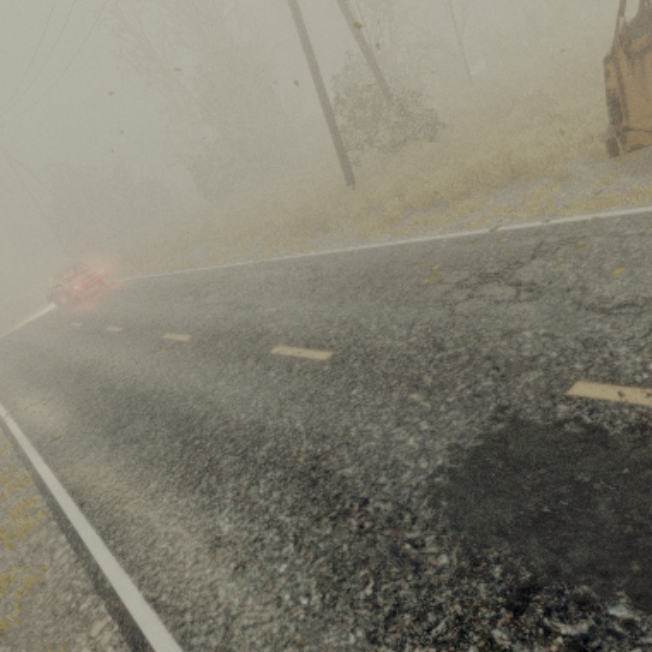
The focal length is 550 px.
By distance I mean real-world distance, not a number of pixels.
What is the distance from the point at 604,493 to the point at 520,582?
32.9 inches

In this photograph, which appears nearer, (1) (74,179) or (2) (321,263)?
(2) (321,263)

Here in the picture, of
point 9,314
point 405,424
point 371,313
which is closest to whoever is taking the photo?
point 405,424

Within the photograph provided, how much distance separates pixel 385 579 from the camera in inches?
146

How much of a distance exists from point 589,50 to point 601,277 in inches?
604

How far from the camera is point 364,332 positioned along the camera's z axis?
754cm

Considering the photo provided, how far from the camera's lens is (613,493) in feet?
11.3

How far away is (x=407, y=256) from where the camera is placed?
967 centimetres

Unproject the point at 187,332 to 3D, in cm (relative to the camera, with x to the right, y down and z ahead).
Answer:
(-296, 18, 1193)

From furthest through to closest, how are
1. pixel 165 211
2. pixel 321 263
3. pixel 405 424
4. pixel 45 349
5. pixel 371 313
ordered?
pixel 165 211 > pixel 45 349 > pixel 321 263 > pixel 371 313 > pixel 405 424

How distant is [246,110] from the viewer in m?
30.1

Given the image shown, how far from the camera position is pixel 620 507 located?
10.9 ft

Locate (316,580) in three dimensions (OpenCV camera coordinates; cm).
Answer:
(-7, 197, 401)

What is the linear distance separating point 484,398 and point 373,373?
1.69 meters

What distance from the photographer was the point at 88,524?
22.0 ft

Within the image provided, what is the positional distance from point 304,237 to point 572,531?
12.8 meters

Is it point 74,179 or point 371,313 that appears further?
point 74,179

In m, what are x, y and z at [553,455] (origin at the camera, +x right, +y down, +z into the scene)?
(1.69, 0.97, 3.96)

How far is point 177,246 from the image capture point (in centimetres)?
2586

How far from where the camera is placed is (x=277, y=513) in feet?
16.3

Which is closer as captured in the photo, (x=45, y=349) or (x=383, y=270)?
(x=383, y=270)

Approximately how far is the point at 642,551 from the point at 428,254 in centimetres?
671

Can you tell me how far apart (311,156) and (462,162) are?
67.6ft
